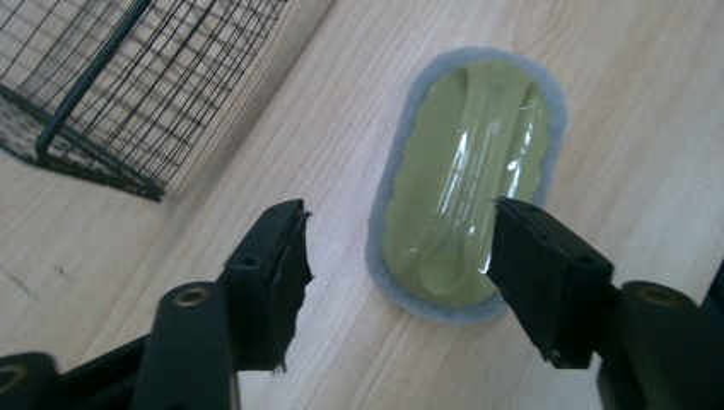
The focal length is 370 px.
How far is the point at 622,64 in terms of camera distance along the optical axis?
0.198m

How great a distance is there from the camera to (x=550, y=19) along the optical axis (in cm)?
20.7

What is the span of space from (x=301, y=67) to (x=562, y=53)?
0.485 feet

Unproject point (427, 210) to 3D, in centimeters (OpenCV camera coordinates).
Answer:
(3.0, 0.3, 17.0)

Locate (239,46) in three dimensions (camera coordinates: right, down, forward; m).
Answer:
(-0.076, -0.098, 0.228)

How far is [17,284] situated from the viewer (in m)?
0.220

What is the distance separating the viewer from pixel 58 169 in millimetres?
147

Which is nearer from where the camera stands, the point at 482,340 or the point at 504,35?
the point at 482,340

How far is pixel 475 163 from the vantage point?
16.9cm

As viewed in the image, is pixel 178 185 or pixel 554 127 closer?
pixel 554 127

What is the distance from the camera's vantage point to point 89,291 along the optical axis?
0.214 metres

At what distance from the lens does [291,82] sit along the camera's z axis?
0.722ft

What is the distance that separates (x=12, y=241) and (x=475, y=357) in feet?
0.910

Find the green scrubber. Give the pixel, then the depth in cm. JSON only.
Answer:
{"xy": [468, 183], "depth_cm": 16.7}

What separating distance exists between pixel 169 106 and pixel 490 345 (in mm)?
227

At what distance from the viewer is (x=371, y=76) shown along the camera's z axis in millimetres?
215

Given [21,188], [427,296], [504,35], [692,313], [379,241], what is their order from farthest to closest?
[21,188], [504,35], [379,241], [427,296], [692,313]

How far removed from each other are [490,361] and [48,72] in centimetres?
31.8
